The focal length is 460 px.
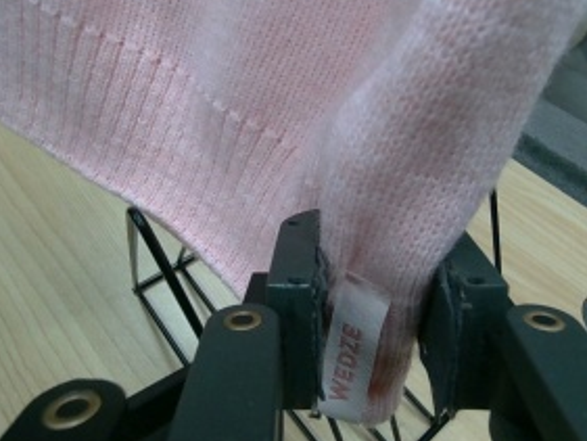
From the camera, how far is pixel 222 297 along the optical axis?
1.016 ft

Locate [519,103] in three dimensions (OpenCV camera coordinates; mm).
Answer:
(36, -18, 69)

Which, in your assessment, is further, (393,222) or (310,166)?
(310,166)

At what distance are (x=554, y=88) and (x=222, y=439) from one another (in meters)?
1.703

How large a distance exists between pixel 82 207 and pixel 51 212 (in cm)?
2.2

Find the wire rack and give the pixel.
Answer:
(174, 283)

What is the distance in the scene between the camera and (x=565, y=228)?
0.352 m

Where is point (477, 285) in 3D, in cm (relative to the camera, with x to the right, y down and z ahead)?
(3.0, 1.1, 7.3)

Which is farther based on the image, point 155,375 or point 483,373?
point 155,375

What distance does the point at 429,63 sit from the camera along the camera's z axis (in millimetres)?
66

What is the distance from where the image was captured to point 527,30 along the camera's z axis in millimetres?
62

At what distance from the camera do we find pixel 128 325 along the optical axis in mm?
299

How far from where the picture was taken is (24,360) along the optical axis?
0.284 m

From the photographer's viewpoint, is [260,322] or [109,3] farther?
[109,3]

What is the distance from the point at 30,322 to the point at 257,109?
25.6 centimetres

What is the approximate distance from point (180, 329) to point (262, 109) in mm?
213

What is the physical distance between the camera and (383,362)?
3.64 inches

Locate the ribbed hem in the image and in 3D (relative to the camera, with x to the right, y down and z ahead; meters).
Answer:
(402,314), at (0.021, 0.018, 0.087)

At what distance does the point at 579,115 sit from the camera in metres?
1.352
